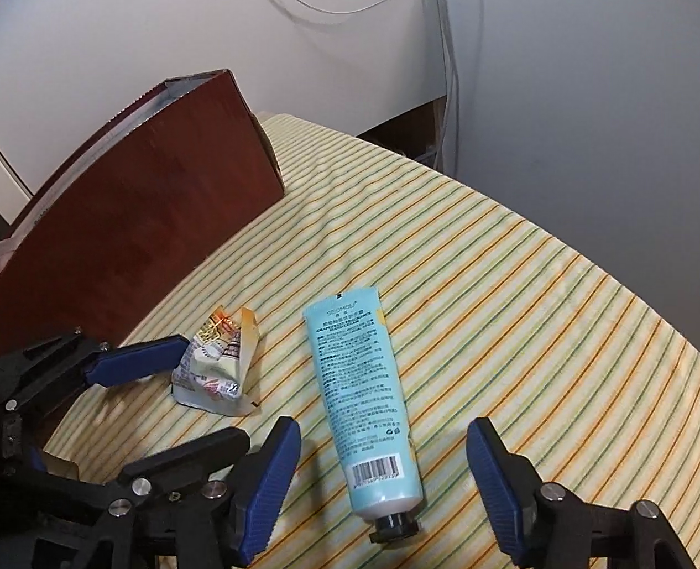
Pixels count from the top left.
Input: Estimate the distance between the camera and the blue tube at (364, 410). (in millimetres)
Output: 121
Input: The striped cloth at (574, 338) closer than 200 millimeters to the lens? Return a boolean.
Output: True
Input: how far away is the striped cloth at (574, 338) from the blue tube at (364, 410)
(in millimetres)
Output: 101
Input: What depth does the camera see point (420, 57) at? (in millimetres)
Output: 465
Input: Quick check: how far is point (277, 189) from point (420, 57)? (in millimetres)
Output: 423
